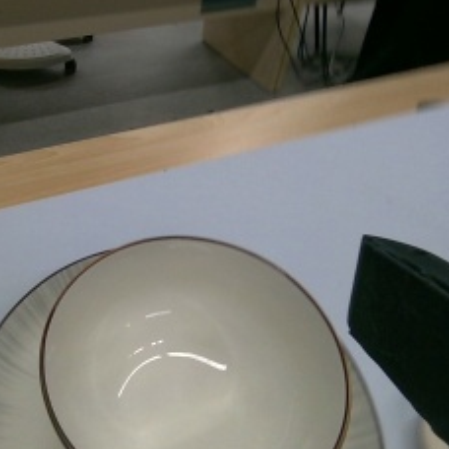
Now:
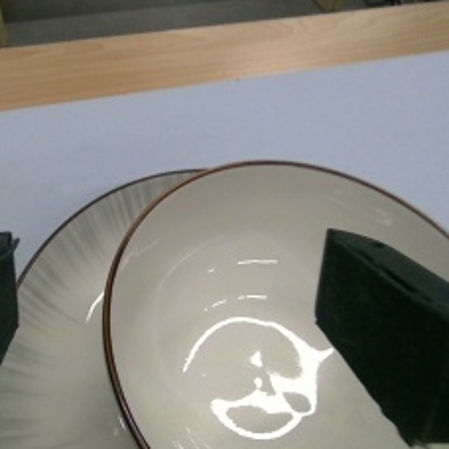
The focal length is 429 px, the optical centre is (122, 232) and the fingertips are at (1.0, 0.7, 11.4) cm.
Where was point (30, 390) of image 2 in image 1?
out of view
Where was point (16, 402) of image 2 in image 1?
out of view
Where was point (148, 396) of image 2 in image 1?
[89, 427]
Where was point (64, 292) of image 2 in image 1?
[23, 353]
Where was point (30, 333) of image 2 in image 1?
out of view
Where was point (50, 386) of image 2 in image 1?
[14, 430]
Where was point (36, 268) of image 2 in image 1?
out of view
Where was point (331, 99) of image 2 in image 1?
[241, 179]
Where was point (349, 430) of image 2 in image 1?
[257, 440]
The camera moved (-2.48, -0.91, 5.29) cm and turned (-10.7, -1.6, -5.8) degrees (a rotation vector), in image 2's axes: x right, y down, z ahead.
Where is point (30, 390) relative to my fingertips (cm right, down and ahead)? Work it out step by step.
Match in image 1: out of view, so can't triangulate
Depth by eye ≈ 15.5 cm
Right of the camera = (x − centre x) × depth / focal length = (30 − 122) × 15.5 / 429 = -3.3 cm
Down from the camera = (y − centre y) × depth / focal length = (390 − 232) × 15.5 / 429 = 5.7 cm
From the fingertips = (right, down, depth) − fingertips = (-3.3, 5.7, 15.5) − (1.0, 0.7, 11.4) = (-4.3, 5.0, 4.1) cm
If I closed now, would that point be between the fingertips? no
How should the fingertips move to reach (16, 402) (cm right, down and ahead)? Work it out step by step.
Match in image 1: out of view, so can't triangulate
Depth by eye ≈ 14.9 cm
Right of the camera = (x − centre x) × depth / focal length = (16 − 122) × 14.9 / 429 = -3.7 cm
Down from the camera = (y − centre y) × depth / focal length = (402 − 232) × 14.9 / 429 = 5.9 cm
From the fingertips = (right, down, depth) − fingertips = (-3.7, 5.9, 14.9) − (1.0, 0.7, 11.4) = (-4.7, 5.2, 3.5) cm
If I closed now, would that point be between the fingertips? no
